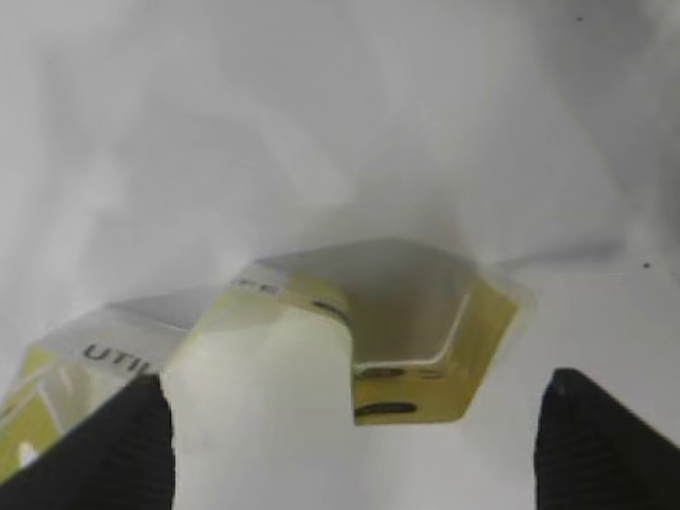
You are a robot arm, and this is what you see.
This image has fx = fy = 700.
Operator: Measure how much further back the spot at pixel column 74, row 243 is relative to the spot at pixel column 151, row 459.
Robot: Around 5.9 cm, I think.
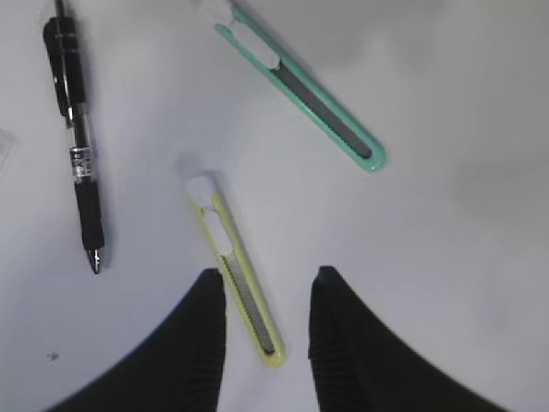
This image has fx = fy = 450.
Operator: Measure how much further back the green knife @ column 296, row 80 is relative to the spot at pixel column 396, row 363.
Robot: Around 15.9 cm, I think.
